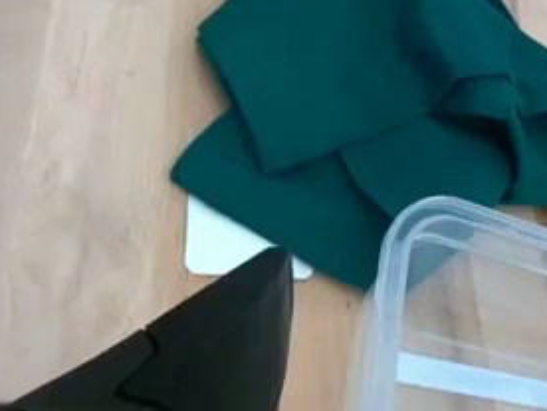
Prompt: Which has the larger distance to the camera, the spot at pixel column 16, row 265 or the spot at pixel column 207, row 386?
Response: The spot at pixel column 16, row 265

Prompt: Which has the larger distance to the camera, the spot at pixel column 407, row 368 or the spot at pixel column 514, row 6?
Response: The spot at pixel column 514, row 6

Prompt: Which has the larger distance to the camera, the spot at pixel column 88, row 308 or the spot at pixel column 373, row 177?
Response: The spot at pixel column 373, row 177

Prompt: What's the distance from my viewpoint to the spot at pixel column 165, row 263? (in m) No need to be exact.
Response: 0.25 m

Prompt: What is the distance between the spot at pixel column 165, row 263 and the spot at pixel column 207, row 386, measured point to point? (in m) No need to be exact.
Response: 0.18 m

